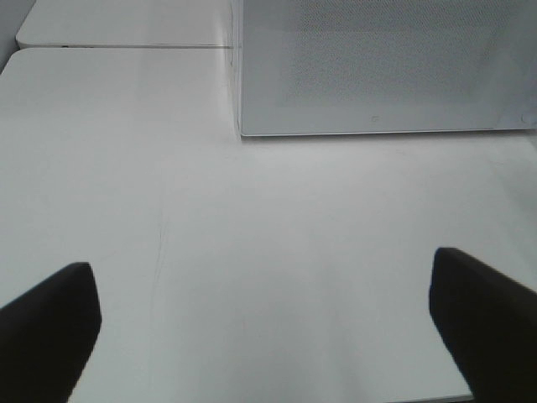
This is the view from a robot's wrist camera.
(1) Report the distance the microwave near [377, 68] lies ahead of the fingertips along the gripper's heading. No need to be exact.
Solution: 16 in
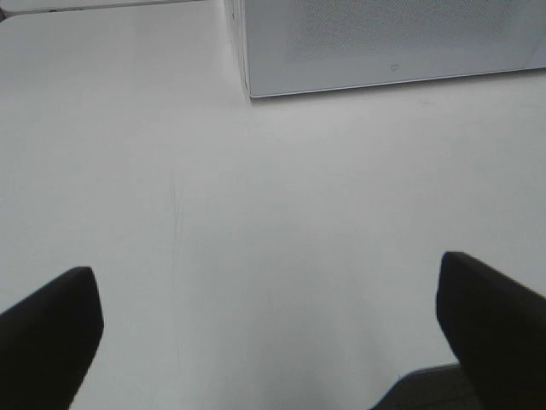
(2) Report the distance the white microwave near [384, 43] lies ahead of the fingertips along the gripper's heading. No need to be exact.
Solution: 16 in
